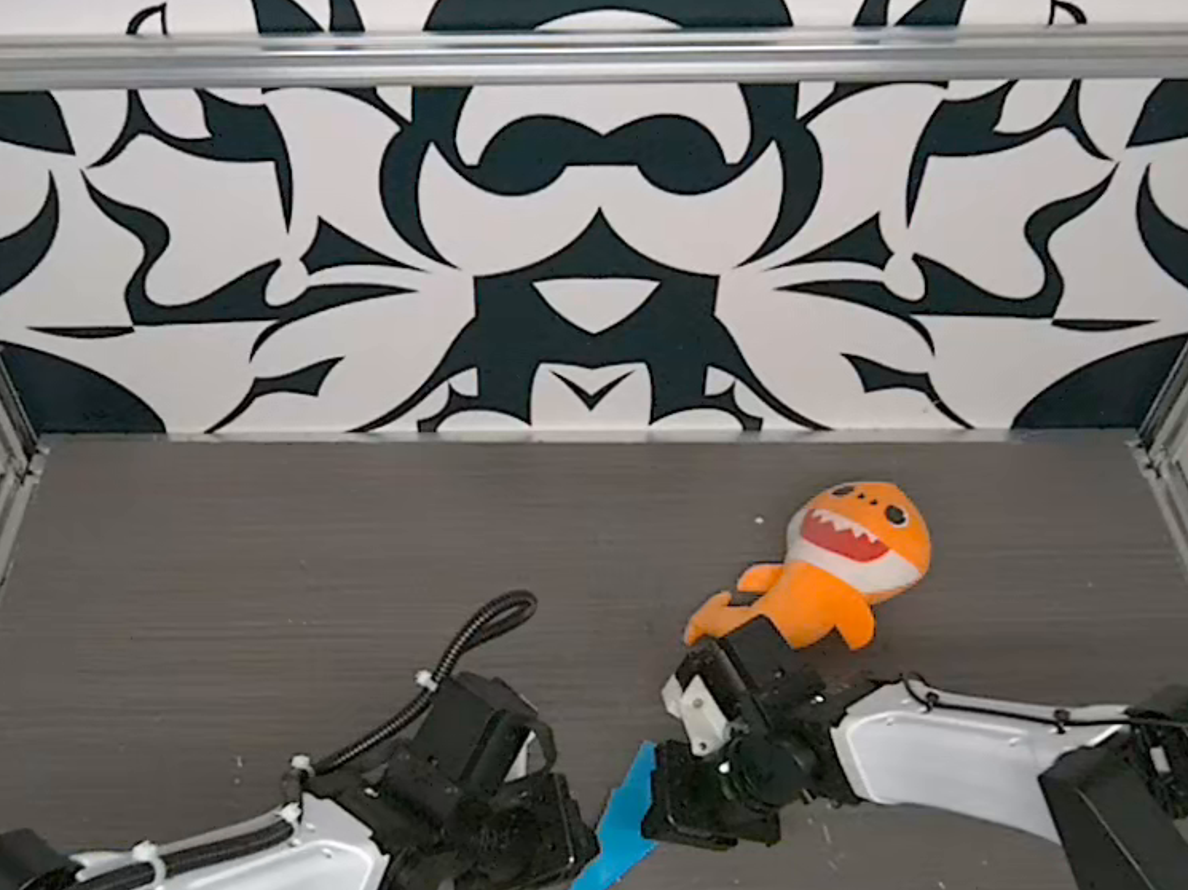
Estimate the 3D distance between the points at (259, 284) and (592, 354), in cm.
33.2
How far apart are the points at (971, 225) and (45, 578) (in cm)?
95.5
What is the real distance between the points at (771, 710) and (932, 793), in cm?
14.6
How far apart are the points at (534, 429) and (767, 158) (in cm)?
37.4
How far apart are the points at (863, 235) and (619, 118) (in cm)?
25.6
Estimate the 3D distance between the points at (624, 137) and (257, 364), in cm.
43.3
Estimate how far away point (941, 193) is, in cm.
108.7
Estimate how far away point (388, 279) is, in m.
1.15
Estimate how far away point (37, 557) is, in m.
1.20
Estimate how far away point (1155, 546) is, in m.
1.21
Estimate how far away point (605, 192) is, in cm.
107.5
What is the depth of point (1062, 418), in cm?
128.3
